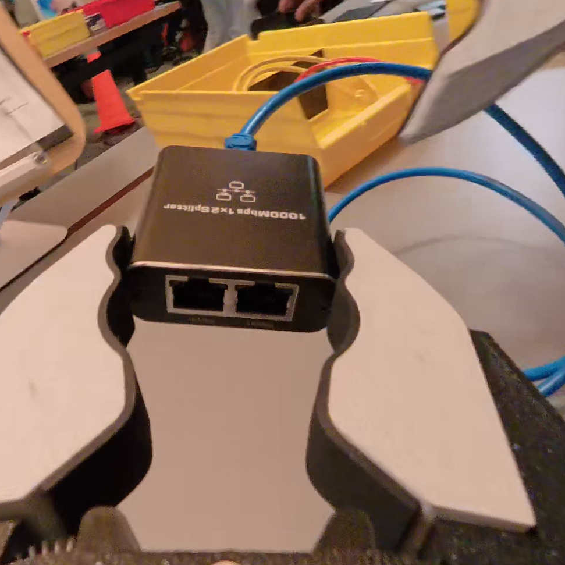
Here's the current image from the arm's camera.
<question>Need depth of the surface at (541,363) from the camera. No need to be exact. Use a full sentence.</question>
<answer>Measured from the camera, the surface at (541,363) is 10 in away.</answer>
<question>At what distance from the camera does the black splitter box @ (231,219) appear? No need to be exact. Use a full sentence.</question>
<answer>The camera is separated from the black splitter box @ (231,219) by 5 in.</answer>
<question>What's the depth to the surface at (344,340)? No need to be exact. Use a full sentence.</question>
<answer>Along the camera's viewing axis, the surface at (344,340) is 4 in out.</answer>
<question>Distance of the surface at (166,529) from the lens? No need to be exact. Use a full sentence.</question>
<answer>The surface at (166,529) is at a depth of 9 in.</answer>
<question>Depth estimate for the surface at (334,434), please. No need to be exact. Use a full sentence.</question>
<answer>Along the camera's viewing axis, the surface at (334,434) is 3 in out.</answer>
